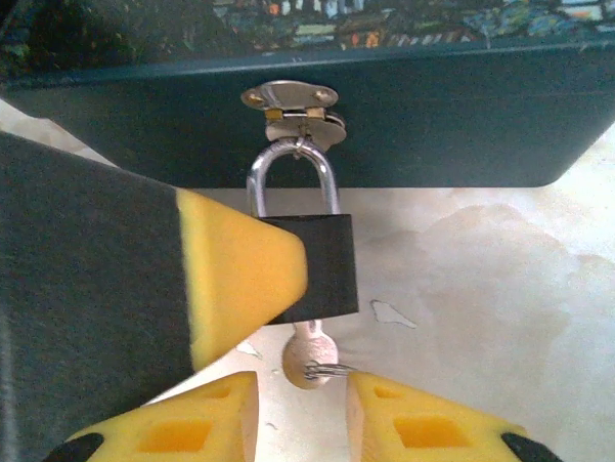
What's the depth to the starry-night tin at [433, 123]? Around 0.107 m.
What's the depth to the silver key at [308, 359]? Around 0.114 m.
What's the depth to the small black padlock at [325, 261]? Around 0.109 m.
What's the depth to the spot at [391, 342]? Around 0.136 m.
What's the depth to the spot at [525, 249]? Around 0.136 m.
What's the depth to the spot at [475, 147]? Around 0.116 m.
